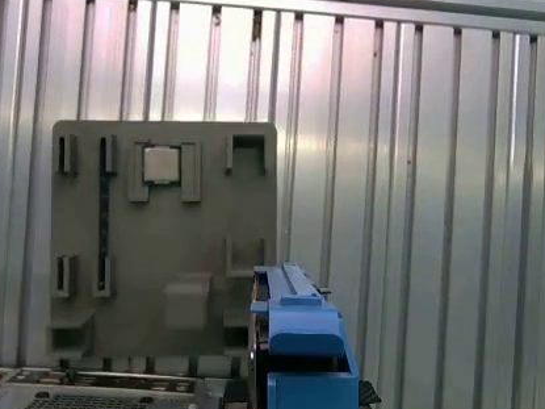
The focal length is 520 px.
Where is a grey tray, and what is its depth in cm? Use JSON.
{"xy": [166, 238], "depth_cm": 48.5}
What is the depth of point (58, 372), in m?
0.46
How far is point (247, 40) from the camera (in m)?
0.50
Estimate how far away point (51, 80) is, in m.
0.49
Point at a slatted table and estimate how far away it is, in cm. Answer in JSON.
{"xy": [474, 212], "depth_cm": 51.5}
